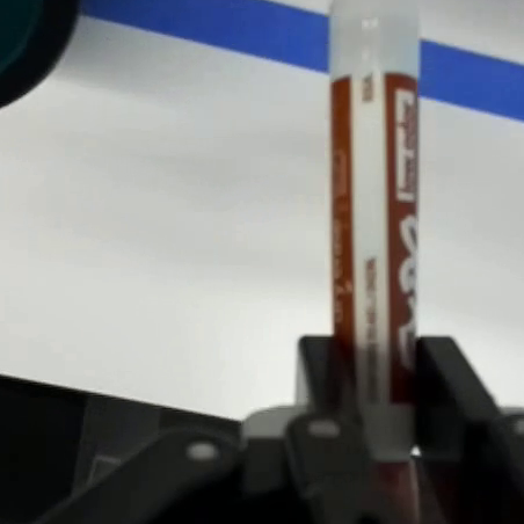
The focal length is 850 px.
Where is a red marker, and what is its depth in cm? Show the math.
Location: (371, 193)
Endpoints: (332, 228), (417, 228)
Size in the image = 417 - 332 = 85 px
Actual size ≈ 1.6 cm
Distance = focal length * actual size / size in the image = 850 * 1.6 / 85 = 16.0 cm
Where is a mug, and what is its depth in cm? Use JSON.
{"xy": [66, 7], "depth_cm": 21.9}
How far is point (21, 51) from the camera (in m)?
0.230
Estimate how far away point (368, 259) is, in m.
0.159
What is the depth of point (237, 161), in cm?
36.7
